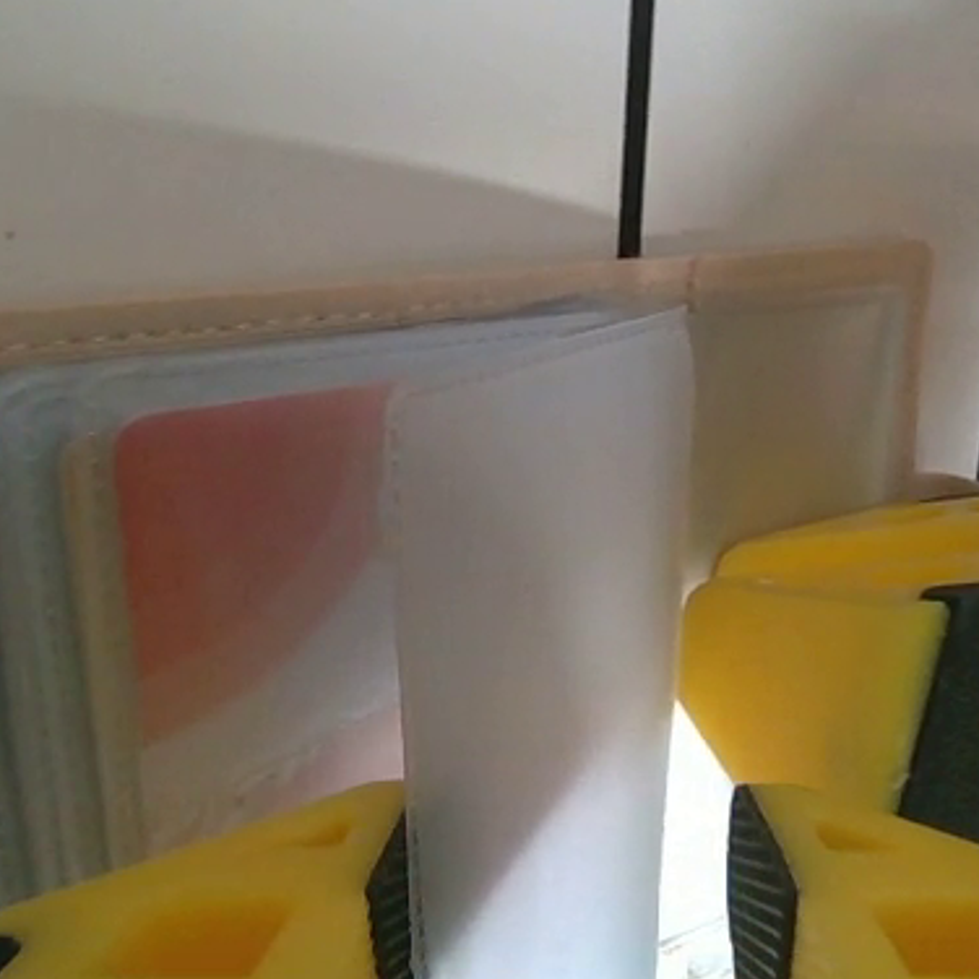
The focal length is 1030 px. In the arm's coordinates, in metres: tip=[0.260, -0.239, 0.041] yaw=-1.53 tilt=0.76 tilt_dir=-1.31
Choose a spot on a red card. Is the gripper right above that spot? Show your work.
Red card: pixel (248, 540)
Where the gripper would land: (509, 775)
Offset right in the picture ~ -0.016 m
Offset up in the picture ~ 0.024 m
Picture right, in the arm's axes = (cos(yaw), sin(yaw)) = (cos(-1.53), sin(-1.53)) = (0.041, -0.999)
Picture up, in the arm's axes = (-sin(yaw), cos(yaw)) = (0.999, 0.041)
Move = offset right * picture right + offset up * picture up = -0.016 * (0.041, -0.999) + 0.024 * (0.999, 0.041) = (0.023, 0.017) m
Goal = tip + move = (0.260, -0.239) + (0.023, 0.017) = (0.283, -0.222) m
Length of the move = sqrt(0.023**2 + 0.017**2) = 0.029 m
Lined up (within 0.02 m)? 0.029 >= 0.02, so no
